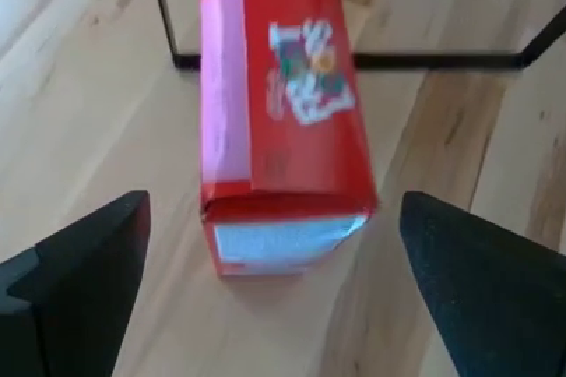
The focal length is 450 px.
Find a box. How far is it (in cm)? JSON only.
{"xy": [288, 193], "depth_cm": 10.2}
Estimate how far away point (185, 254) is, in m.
0.216
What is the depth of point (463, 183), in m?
0.231
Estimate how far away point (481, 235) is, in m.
0.082
